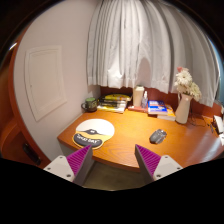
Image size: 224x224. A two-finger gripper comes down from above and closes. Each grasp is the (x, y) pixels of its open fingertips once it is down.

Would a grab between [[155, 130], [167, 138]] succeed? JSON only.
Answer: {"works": true}

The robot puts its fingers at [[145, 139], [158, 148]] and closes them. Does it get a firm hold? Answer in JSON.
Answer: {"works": false, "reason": "slips"}

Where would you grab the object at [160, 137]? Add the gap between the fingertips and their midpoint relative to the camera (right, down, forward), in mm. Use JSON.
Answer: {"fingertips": [[151, 133], [164, 142]], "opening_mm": 89, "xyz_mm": [241, 138, 403]}

